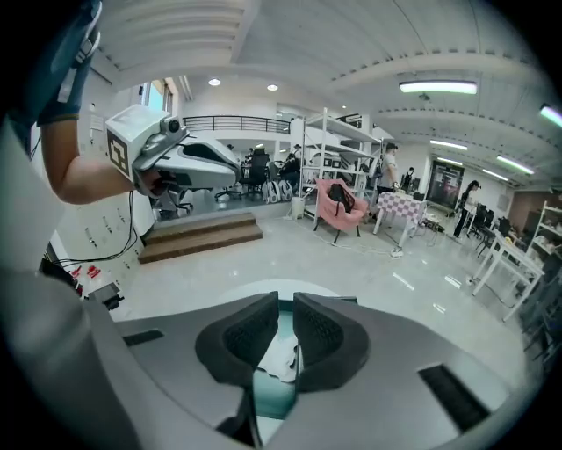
In camera coordinates, the surface at (243, 108) has a depth of 600 cm.
In camera coordinates, the surface at (247, 237) has a depth of 192 cm.
In camera coordinates, the surface at (284, 128) has a depth of 749 cm.
